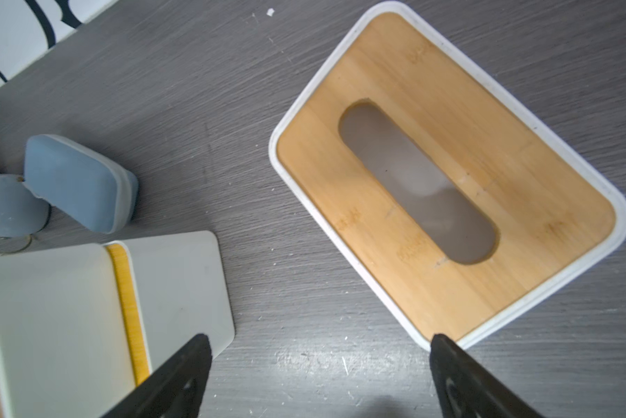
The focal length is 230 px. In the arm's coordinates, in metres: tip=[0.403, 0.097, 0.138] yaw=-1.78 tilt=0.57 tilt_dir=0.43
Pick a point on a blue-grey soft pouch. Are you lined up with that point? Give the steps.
Blue-grey soft pouch: at (75, 181)
Where the gripper would land: (369, 274)
Gap right in the picture ≈ -0.346 m
Gap up in the picture ≈ 0.079 m
Picture right, in the arm's axes = (cos(yaw), sin(yaw)) = (cos(-1.78), sin(-1.78)) = (-0.208, -0.978)
Picture up, in the arm's axes = (-sin(yaw), cos(yaw)) = (0.978, -0.208)
Move = gap right · picture right + gap up · picture up = -0.346 · (-0.208, -0.978) + 0.079 · (0.978, -0.208) = (0.149, 0.322) m
Goal = tip + move = (0.403, 0.097) + (0.149, 0.322) = (0.552, 0.419) m
Distance to move = √(0.149² + 0.322²) = 0.355 m
Lined up (within 0.02 m)? 0.355 ≥ 0.02, so no
